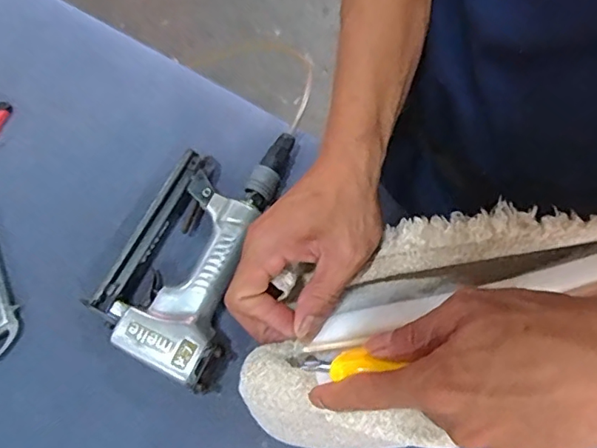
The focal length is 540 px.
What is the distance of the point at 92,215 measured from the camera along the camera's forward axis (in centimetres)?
53.4

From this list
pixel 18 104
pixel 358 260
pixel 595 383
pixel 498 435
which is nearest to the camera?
pixel 595 383

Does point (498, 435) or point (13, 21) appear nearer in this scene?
point (498, 435)

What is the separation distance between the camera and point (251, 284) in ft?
1.067

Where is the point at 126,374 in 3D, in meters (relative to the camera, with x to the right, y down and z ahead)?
(-0.158, 0.138, 0.492)

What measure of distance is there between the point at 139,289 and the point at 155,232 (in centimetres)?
5.6

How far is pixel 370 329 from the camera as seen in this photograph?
334mm

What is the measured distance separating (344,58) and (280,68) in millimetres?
1167

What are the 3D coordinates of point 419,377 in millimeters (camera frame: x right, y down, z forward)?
(58, 73, 258)

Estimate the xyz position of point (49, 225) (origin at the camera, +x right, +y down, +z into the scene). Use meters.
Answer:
(-0.240, 0.002, 0.522)

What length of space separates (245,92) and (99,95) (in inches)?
34.47

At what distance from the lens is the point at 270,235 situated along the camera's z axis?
0.323m

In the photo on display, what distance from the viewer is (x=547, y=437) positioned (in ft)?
0.783

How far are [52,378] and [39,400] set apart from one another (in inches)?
0.85

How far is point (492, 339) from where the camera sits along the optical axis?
243 millimetres

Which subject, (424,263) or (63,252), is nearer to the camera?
(424,263)

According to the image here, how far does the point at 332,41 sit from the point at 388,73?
1.230 meters

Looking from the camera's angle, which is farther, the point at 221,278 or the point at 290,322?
the point at 221,278

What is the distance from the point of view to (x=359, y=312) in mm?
341

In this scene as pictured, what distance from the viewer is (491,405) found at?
240 mm

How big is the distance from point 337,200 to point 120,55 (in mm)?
395

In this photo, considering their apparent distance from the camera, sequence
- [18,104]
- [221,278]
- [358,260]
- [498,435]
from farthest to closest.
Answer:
[18,104] → [221,278] → [358,260] → [498,435]

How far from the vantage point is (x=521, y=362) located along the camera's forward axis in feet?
0.769
